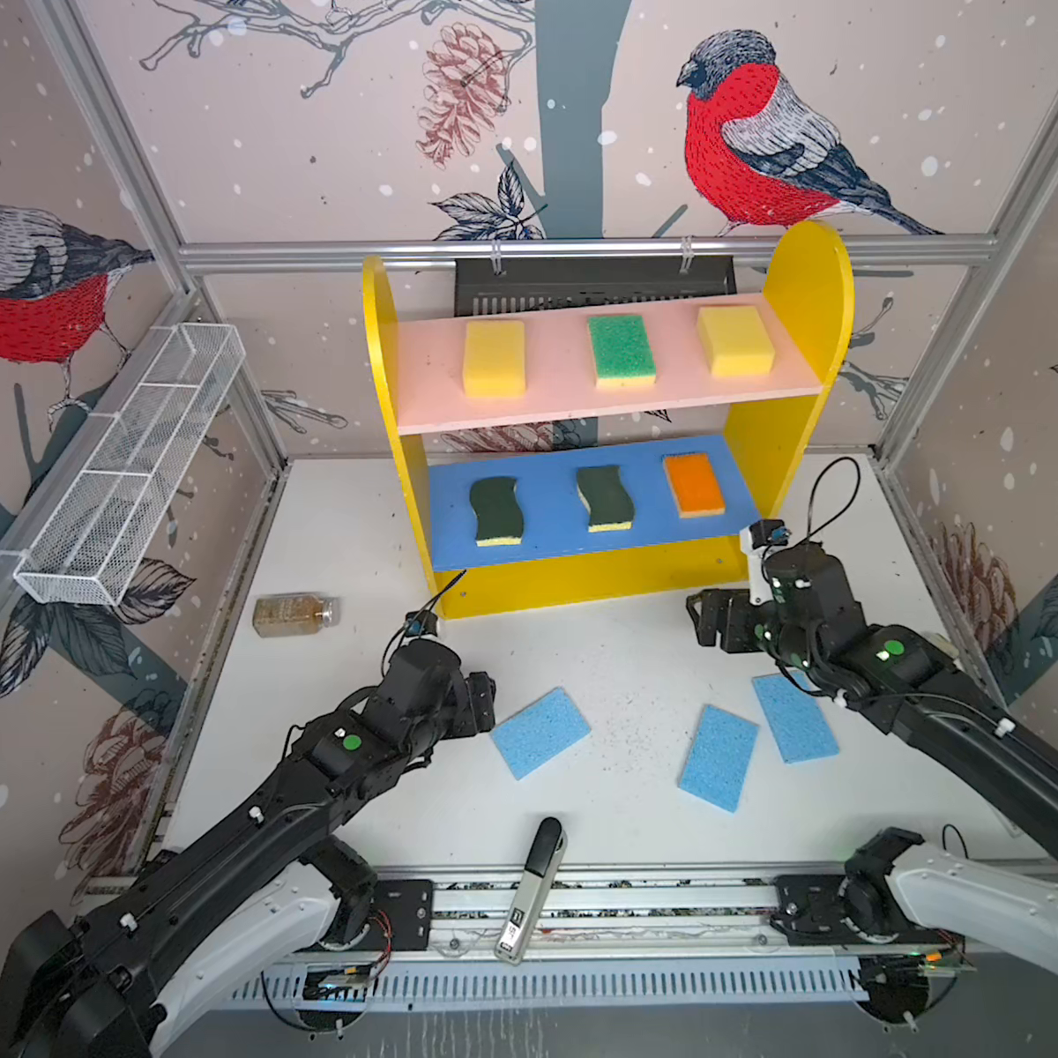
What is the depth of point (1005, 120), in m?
0.838
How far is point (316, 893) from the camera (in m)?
0.618
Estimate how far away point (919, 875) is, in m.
0.613
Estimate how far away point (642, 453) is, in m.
1.015
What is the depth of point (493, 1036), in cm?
67.7
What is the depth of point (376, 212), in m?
0.921
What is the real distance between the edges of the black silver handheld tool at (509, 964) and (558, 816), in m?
0.155
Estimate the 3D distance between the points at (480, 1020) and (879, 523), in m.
0.955
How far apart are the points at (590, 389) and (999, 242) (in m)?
0.676
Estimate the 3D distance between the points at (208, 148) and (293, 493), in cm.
57.3
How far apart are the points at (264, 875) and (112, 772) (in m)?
0.478
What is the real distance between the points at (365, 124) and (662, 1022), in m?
1.118
